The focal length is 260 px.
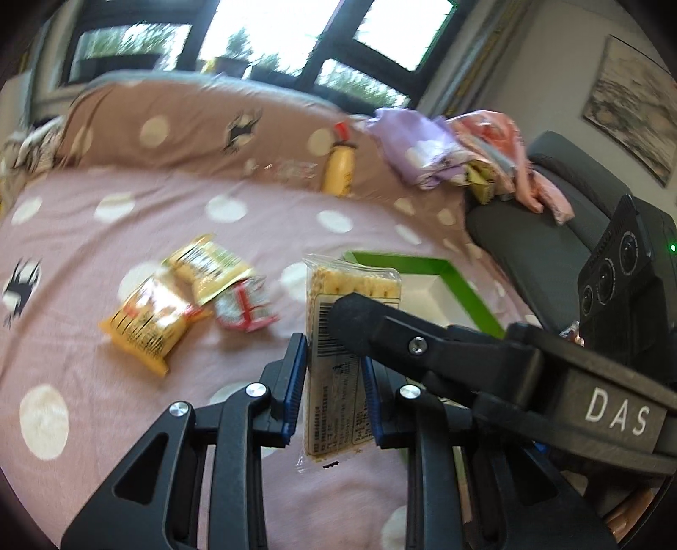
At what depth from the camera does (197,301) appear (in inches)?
9.72

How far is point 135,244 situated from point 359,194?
54.6cm

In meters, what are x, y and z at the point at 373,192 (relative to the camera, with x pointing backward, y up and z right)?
(-0.681, 0.230, 0.094)

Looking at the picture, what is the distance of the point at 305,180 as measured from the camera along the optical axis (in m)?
0.570

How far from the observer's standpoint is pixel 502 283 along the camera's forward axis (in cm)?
69.1

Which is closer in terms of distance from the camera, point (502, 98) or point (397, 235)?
point (397, 235)

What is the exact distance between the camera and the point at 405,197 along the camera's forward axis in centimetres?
73.6

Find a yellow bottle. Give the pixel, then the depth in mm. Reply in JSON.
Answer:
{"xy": [337, 169], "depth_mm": 585}

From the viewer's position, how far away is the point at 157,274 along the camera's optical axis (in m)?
0.245

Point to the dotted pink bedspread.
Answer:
(105, 380)

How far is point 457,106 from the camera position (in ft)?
3.516

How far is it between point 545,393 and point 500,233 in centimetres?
92.5

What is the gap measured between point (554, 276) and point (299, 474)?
87.3cm

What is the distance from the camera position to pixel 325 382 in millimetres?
113

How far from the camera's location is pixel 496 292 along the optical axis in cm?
61.4

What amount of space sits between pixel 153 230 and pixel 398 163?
1.921ft

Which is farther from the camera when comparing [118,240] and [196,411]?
[118,240]

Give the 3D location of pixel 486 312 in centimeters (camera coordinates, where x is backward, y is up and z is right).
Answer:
(-33.0, -5.2, 21.3)

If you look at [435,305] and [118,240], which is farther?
[435,305]
